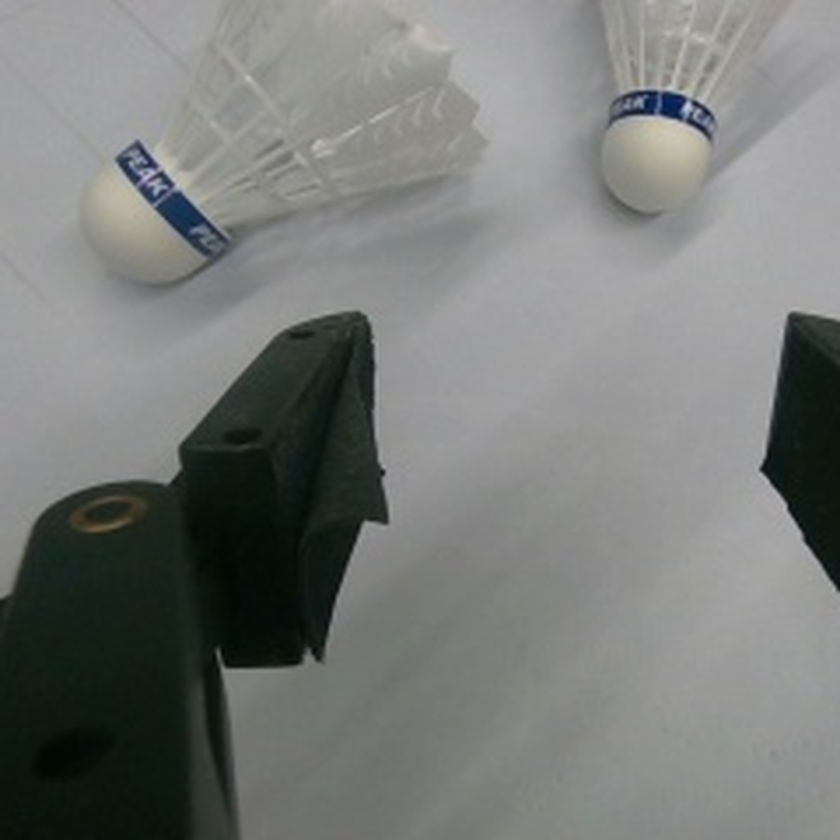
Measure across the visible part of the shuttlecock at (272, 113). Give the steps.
True span ≈ 7.6 cm
Edges: (91, 182), (449, 48)
Span in the image = √((449 − 91)² + (182 − 48)²) = 382 px
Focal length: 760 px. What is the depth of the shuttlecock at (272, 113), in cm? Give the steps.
Distance from the camera = focal length × true span / span in the image = 760 × 7.6 / 382 = 15.1 cm
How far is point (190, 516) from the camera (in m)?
0.076
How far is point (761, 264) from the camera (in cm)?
19.5
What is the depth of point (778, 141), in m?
0.208
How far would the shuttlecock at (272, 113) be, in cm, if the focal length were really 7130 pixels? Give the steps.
Distance from the camera = focal length × true span / span in the image = 7130 × 7.6 / 382 = 141.9 cm
